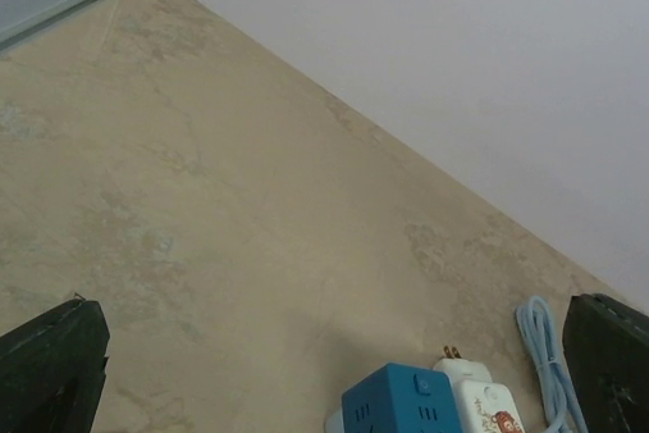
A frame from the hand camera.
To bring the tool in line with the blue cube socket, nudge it right.
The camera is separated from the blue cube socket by 324 millimeters.
